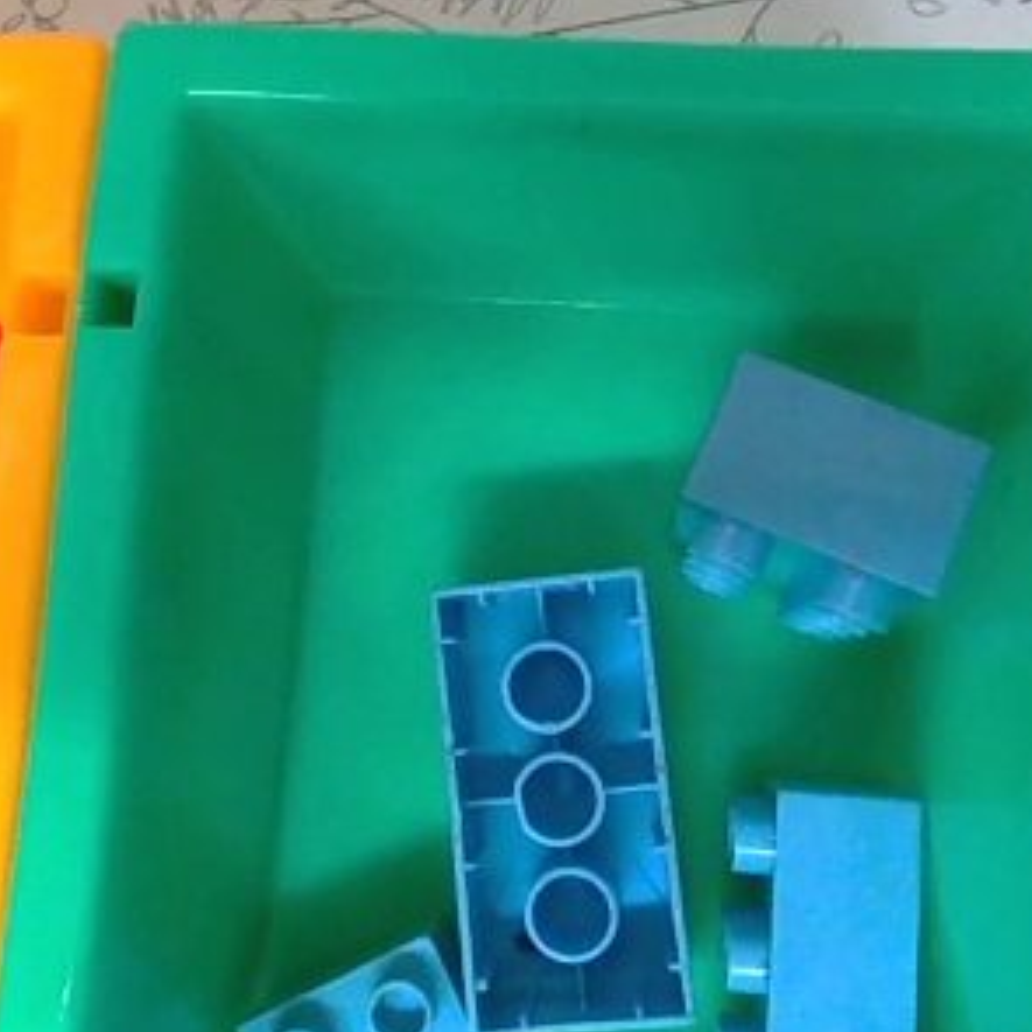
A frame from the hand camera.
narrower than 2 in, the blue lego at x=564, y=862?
Yes.
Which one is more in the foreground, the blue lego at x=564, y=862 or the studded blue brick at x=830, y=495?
The studded blue brick.
